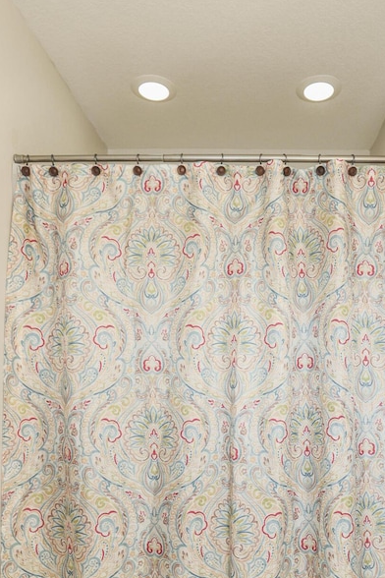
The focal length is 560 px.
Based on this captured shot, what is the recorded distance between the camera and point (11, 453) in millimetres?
1897

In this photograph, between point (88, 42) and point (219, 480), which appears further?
point (88, 42)

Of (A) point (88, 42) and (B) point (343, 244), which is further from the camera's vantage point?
(A) point (88, 42)

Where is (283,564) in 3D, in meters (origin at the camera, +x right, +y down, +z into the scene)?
(0.31, 0.94, 1.80)

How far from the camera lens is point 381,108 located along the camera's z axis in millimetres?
2753

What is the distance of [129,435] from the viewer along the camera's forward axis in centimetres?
189

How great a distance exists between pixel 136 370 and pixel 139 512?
1.59 ft

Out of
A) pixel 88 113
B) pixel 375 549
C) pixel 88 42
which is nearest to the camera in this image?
pixel 375 549

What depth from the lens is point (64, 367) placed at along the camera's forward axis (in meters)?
1.93

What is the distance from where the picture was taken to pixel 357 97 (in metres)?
2.65

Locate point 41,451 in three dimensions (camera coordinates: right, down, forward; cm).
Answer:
(-52, 56, 191)

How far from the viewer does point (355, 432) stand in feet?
5.97

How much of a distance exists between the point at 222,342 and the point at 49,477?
75 cm

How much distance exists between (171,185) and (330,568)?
1417mm

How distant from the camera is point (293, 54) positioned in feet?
7.66

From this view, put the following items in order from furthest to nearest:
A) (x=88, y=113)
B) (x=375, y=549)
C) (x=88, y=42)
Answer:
1. (x=88, y=113)
2. (x=88, y=42)
3. (x=375, y=549)

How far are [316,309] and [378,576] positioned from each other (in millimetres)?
939

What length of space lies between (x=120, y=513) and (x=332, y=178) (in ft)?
4.46

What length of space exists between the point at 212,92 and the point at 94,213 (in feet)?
3.33

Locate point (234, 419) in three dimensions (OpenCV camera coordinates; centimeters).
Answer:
(14, 44, 184)

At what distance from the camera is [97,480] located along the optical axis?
187 cm

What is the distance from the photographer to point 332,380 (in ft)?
5.95
